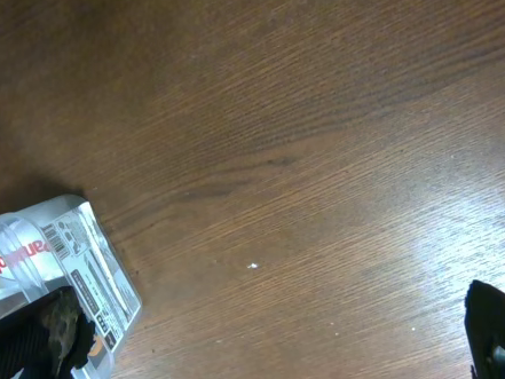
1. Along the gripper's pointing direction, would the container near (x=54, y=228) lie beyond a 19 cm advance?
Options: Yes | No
No
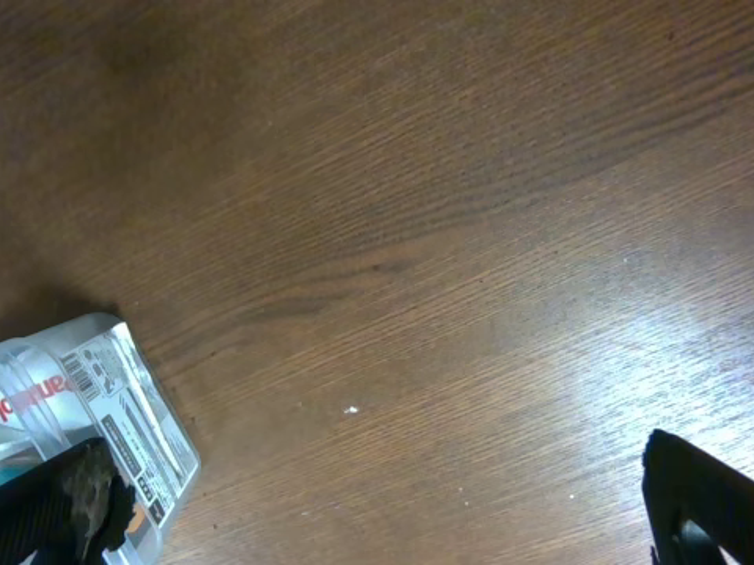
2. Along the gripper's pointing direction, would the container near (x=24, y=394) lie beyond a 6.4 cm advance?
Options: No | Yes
Yes
